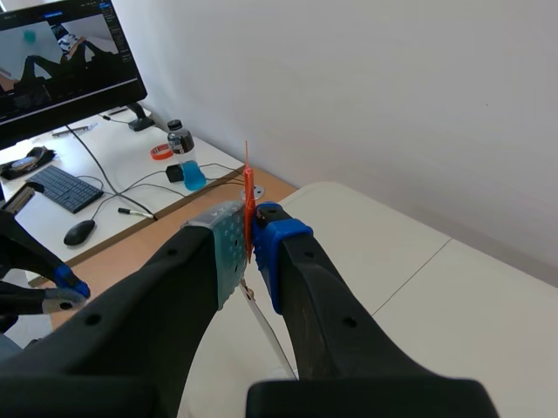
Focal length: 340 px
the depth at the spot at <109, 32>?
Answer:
Around 1183 mm.
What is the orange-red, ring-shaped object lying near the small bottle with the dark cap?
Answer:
It is a roll of tape.
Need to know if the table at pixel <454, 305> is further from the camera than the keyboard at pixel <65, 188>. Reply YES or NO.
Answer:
NO.
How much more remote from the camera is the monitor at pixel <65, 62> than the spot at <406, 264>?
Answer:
Around 675 mm.
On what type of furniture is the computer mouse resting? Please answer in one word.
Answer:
Desk
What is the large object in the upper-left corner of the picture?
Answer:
A computer monitor
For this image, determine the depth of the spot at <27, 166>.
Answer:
Around 1352 mm.
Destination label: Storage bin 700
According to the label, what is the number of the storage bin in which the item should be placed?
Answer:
Storage bin 700
